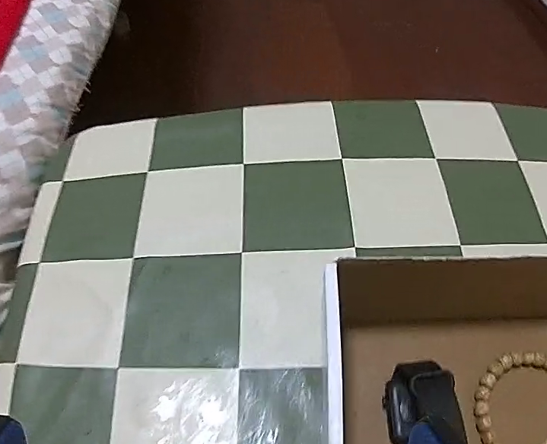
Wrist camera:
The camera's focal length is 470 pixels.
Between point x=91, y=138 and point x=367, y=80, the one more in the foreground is point x=91, y=138.
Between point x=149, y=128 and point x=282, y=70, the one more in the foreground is point x=149, y=128.
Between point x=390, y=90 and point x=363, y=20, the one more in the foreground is point x=390, y=90.
